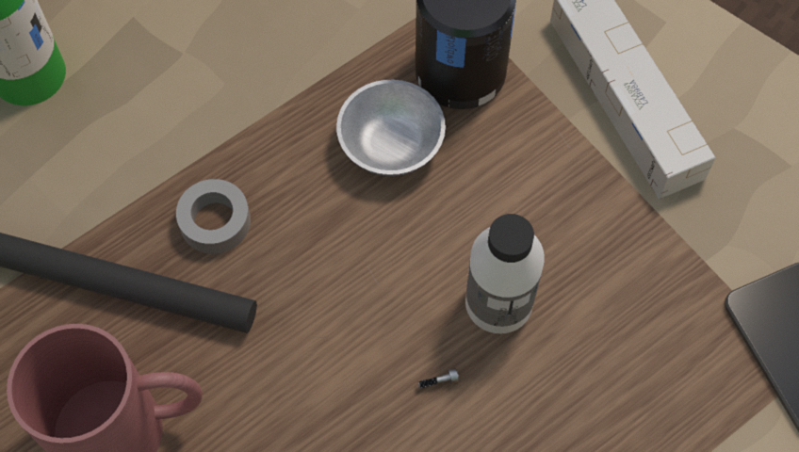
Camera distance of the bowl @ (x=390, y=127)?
~39 inches
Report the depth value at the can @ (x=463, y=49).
~37 inches
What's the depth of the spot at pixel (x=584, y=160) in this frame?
~39 inches
